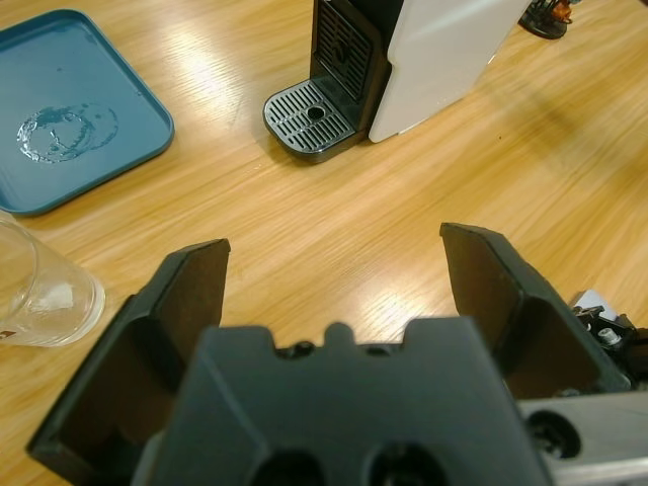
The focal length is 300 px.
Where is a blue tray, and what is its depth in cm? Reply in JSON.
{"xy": [82, 120], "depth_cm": 29.4}
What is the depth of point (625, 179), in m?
0.406
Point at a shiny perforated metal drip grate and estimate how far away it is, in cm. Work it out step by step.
Position in the image: (300, 115)
Opposite edges: (279, 92), (329, 147)
Apparent span = sqrt((329 - 279)^2 + (147 - 92)^2) = 74 px
True span ≈ 8.1 cm
Distance from the camera = focal length * true span / apparent span = 300 * 8.1 / 74 = 32.8 cm
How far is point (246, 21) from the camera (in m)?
0.381
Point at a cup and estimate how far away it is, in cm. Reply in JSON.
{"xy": [53, 301], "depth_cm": 18.7}
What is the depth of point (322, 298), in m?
0.279
